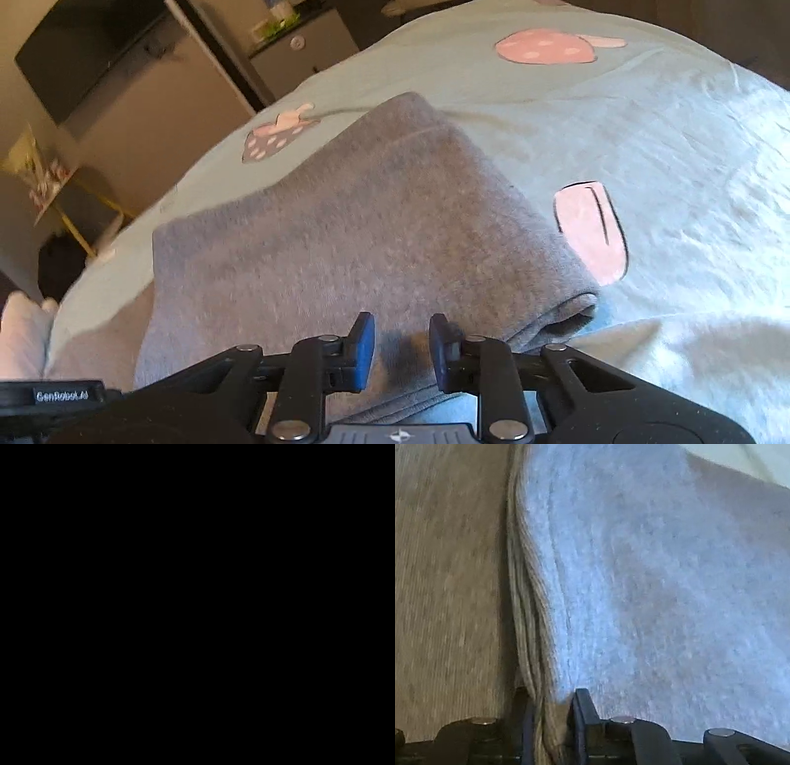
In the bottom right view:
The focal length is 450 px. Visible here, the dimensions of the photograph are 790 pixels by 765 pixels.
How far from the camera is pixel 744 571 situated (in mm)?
236

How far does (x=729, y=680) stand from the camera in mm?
199

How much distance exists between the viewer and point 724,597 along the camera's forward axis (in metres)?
0.219

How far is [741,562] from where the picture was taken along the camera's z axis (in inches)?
9.35

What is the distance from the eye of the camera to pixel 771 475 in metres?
0.402

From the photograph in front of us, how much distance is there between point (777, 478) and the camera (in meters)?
0.406
